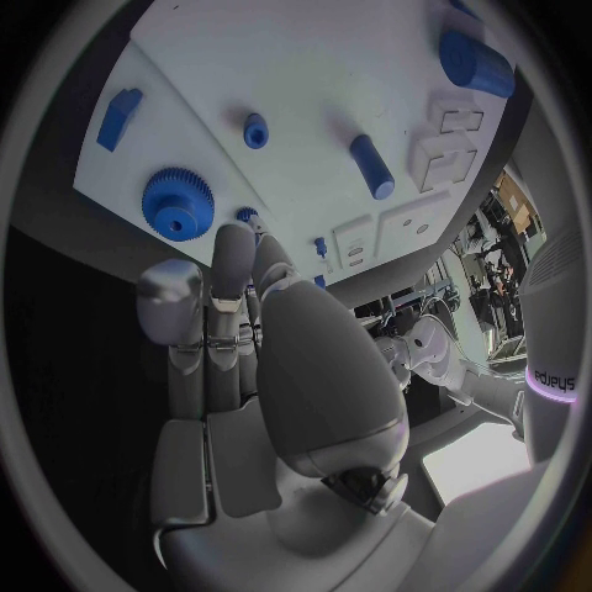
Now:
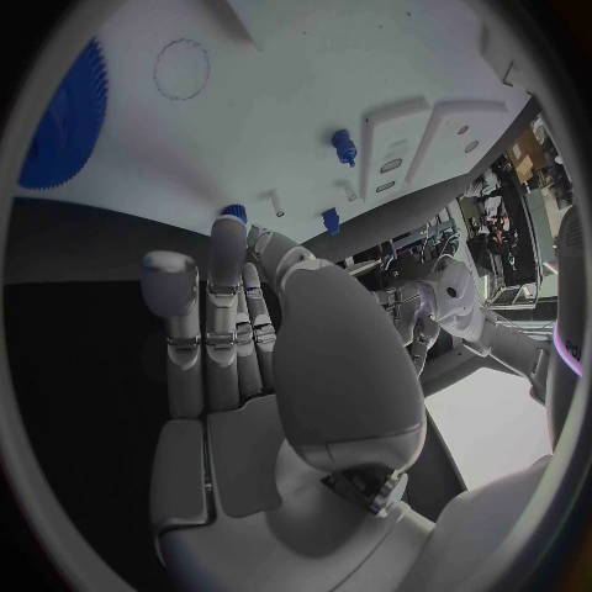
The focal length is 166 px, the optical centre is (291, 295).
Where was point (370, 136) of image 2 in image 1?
[336, 240]
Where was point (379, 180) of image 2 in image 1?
[349, 260]
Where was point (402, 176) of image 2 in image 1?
[368, 256]
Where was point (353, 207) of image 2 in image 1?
[334, 276]
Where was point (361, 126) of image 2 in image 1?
[331, 234]
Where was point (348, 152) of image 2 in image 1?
[321, 250]
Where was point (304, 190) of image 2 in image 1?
[300, 265]
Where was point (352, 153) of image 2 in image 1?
[323, 251]
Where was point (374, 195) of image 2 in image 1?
[349, 268]
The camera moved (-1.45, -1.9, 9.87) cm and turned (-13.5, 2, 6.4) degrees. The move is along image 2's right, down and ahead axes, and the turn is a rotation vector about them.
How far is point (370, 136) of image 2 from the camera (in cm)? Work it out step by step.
Same point in image 1: (336, 240)
Lens distortion: too large to triangulate
Estimated depth ≈ 8.9 cm
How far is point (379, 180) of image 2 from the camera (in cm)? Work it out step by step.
Same point in image 1: (349, 260)
Lens distortion: too large to triangulate
Estimated depth ≈ 14.4 cm
